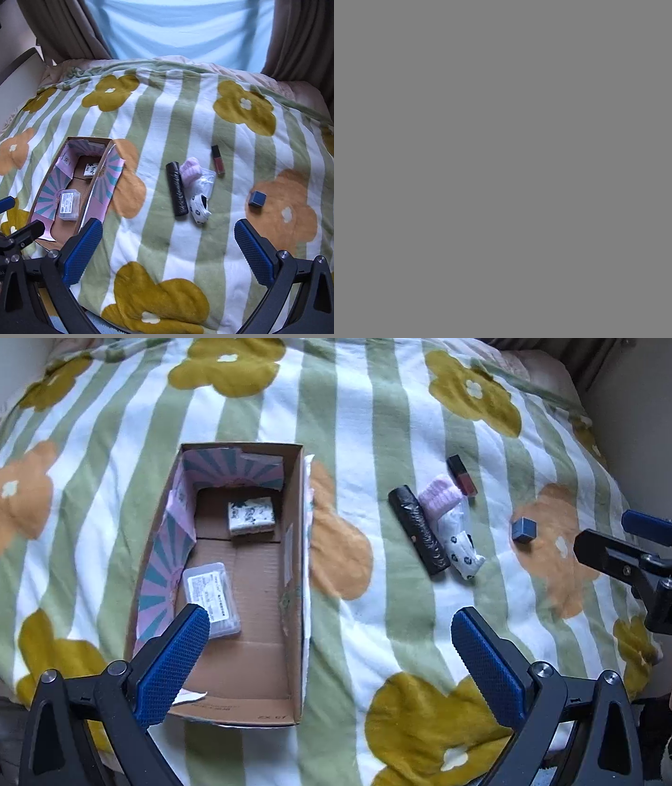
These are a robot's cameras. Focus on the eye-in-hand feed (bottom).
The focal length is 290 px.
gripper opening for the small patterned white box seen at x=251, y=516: 6.6 centimetres
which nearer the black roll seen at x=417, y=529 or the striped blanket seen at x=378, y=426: the black roll
